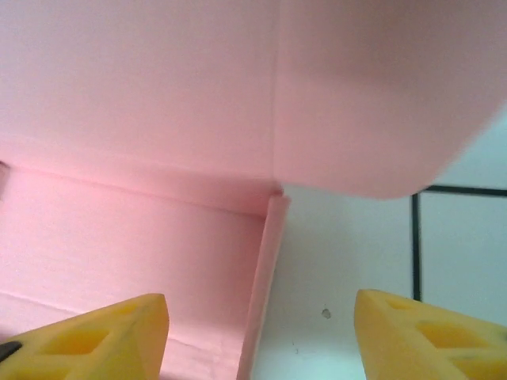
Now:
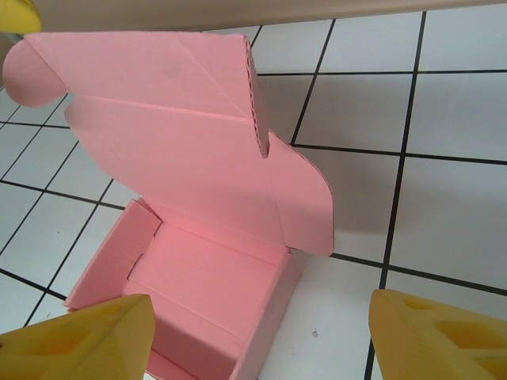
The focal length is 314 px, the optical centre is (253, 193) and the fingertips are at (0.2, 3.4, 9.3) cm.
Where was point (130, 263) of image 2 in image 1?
out of view
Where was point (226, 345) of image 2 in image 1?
[177, 364]
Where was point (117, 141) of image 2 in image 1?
out of view
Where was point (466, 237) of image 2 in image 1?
out of view
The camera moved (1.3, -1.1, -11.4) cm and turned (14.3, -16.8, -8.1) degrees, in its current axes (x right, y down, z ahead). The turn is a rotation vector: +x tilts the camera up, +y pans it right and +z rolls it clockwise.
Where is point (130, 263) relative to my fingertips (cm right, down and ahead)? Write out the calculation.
Match in image 1: out of view, so can't triangulate
Estimated depth ≈ 28.3 cm
Right of the camera = (x − centre x) × depth / focal length = (130 − 253) × 28.3 / 314 = -11.1 cm
Down from the camera = (y − centre y) × depth / focal length = (263 − 193) × 28.3 / 314 = 6.3 cm
From the fingertips = (right, down, depth) − fingertips = (-11.1, 6.3, 28.3) − (0.2, 3.4, 9.3) = (-11.3, 2.9, 19.0) cm
If I closed now, would that point be between the fingertips? no
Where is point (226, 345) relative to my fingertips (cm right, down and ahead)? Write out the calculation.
Match in image 1: (177, 364)
Lens distortion: small
Without the rotation = (177, 364) rotated by (-14.3, 16.8, 8.1) degrees = (233, 465)
Shift in y = 465 − 345 = 120 px
Pixels from centre = 465 − 193 = 272 px
Depth = (focal length × move down − pixels from centre × move ahead) / shift = (314 × (-1.1) − 272 × (-11.4)) / 120 = (-345.4 − (-3100.8)) / 120 = 2755.4 / 120 = 23.0 cm
Right of the camera ≈ -1.9 cm
Down from the camera ≈ 11.3 cm
From the fingertips = (right, down, depth) − fingertips = (-1.9, 11.3, 23.0) − (0.2, 3.4, 9.3) = (-2.1, 7.9, 13.7) cm
If I closed now, would that point be between the fingertips? no
